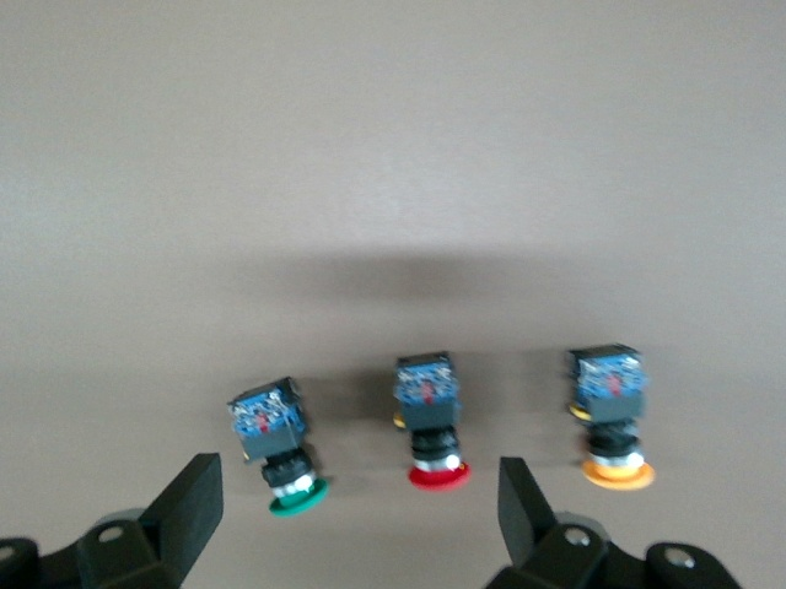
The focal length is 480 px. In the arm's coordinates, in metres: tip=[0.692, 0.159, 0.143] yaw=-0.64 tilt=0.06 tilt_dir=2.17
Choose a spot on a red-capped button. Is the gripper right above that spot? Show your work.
Red-capped button: pixel (430, 430)
Where the gripper would land: (390, 367)
Offset right in the image ≈ 0.024 m
Offset up in the image ≈ -0.033 m
Image right, in the arm's axes = (cos(yaw), sin(yaw)) = (cos(-0.64), sin(-0.64)) = (0.802, -0.597)
Image up, in the arm's axes = (-sin(yaw), cos(yaw)) = (0.597, 0.802)
Move = offset right × image right + offset up × image up = 0.024 × (0.802, -0.597) + (-0.033) × (0.597, 0.802) = (0.000, -0.041) m
Target = tip + move = (0.692, 0.159) + (0.000, -0.041) = (0.692, 0.118) m
Distance to move = √(0.000² + (-0.041)²) = 0.041 m
Lined up (within 0.02 m)? 0.041 ≥ 0.02, so no
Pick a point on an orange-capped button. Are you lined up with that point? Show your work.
Orange-capped button: pixel (610, 417)
Where the gripper would land: (390, 367)
Offset right in the image ≈ 0.130 m
Offset up in the image ≈ -0.024 m
Image right, in the arm's axes = (cos(yaw), sin(yaw)) = (cos(-0.64), sin(-0.64)) = (0.802, -0.597)
Image up, in the arm's axes = (-sin(yaw), cos(yaw)) = (0.597, 0.802)
Move = offset right × image right + offset up × image up = 0.130 × (0.802, -0.597) + (-0.024) × (0.597, 0.802) = (0.090, -0.097) m
Target = tip + move = (0.692, 0.159) + (0.090, -0.097) = (0.782, 0.062) m
Distance to move = √(0.090² + (-0.097)²) = 0.132 m
Lined up (within 0.02 m)? 0.132 ≥ 0.02, so no
